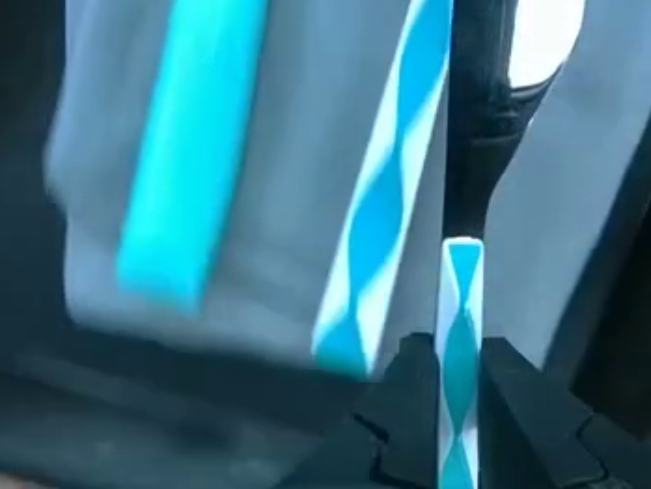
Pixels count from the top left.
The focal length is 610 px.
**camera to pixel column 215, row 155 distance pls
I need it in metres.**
0.13 metres.

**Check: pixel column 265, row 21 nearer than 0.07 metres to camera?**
No.

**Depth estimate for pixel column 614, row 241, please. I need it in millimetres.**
128 millimetres.

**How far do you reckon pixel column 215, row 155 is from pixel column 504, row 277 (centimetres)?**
7 centimetres.

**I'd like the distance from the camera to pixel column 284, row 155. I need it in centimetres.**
14 centimetres.

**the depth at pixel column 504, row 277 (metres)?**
0.13 metres.

